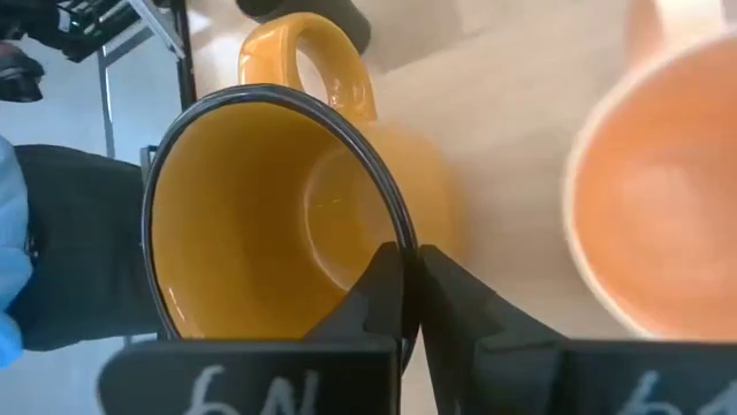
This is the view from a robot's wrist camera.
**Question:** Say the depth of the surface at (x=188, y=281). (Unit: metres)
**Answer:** 0.140 m

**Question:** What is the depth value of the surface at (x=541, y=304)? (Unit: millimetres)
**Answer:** 191 mm

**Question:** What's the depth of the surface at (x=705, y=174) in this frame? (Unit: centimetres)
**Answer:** 16.4 cm

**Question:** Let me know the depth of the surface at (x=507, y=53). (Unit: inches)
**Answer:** 8.1 in

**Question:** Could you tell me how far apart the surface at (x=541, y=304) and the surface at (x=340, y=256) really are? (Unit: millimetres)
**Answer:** 107 mm

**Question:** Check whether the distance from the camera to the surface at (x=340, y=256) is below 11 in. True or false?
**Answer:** true

